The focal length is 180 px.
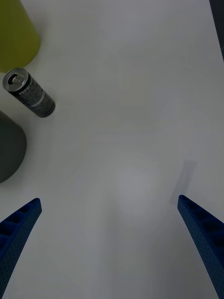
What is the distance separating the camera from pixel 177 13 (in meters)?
0.422

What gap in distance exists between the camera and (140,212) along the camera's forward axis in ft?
1.037

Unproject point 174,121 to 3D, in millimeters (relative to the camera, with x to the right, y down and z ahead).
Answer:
(119, -55, 349)

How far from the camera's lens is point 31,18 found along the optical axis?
531mm

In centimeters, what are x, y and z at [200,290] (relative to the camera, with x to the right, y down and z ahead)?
(13.0, 20.6, 26.7)

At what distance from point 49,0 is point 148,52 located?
1.206 feet

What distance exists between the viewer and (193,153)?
325 mm

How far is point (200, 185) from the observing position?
1.007 feet

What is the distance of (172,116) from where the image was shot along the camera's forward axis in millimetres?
353

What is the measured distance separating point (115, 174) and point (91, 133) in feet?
0.327

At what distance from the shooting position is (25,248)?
0.343 metres

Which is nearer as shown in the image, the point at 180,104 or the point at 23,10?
the point at 180,104

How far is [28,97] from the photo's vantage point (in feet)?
1.142

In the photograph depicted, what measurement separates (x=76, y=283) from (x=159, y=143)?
0.926ft

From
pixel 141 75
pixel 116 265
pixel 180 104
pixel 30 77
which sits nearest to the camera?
pixel 116 265

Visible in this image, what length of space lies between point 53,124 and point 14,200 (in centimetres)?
17.8

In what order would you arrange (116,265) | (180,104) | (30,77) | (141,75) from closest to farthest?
1. (116,265)
2. (30,77)
3. (180,104)
4. (141,75)

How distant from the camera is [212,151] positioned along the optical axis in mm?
319

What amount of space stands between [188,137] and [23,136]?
0.345 m

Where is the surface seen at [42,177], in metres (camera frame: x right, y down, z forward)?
(-0.142, 0.055, 0.378)

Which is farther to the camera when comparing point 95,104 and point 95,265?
point 95,104

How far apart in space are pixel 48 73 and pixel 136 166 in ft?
1.056
